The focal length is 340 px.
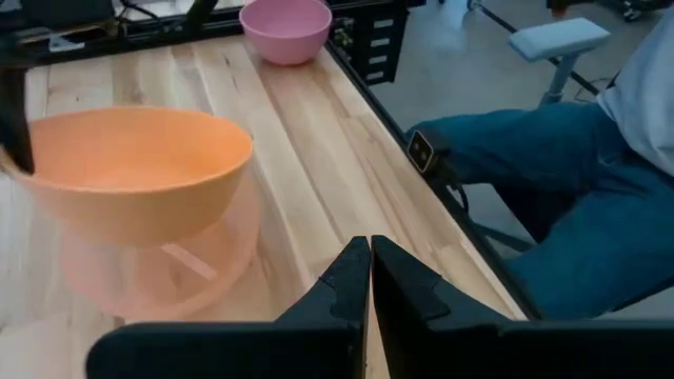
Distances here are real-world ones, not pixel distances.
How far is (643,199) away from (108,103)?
950 mm

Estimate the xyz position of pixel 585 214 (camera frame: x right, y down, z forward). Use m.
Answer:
(0.480, 0.041, 0.661)

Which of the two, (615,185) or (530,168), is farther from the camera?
(530,168)

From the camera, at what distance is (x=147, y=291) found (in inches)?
13.30

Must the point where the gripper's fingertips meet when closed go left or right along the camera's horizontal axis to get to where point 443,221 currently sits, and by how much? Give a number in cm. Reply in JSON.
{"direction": "right", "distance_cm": 11.4}

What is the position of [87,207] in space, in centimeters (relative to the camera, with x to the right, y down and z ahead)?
(-15.9, 0.9, 21.4)

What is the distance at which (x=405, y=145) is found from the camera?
1.581 feet

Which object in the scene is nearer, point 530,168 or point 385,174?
point 385,174

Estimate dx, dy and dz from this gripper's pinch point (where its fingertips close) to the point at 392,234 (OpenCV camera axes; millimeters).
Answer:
(50, 28, 284)

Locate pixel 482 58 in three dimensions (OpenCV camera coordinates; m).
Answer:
(0.969, -0.916, 2.299)

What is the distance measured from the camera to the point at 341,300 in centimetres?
6.4

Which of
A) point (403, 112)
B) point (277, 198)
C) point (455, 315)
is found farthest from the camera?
point (403, 112)

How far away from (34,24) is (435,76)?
2.17 meters

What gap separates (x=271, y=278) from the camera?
353 mm

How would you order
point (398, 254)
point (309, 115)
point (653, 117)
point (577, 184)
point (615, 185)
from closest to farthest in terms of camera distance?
1. point (398, 254)
2. point (309, 115)
3. point (653, 117)
4. point (615, 185)
5. point (577, 184)

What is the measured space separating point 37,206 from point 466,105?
6.464ft

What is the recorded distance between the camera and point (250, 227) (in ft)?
1.27

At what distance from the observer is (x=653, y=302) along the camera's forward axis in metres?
1.08

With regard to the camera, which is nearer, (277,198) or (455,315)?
(455,315)

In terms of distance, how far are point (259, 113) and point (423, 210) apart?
0.28 m

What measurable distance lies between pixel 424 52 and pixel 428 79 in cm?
32.0

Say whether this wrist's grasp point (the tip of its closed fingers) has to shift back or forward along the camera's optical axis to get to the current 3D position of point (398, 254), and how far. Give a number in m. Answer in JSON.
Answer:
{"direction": "back", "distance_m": 0.020}

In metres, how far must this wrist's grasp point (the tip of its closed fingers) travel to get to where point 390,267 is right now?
0.03

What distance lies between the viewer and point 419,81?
2.08 meters

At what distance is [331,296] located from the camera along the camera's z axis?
0.213ft

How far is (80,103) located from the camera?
50.5cm

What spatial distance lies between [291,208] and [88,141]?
208mm
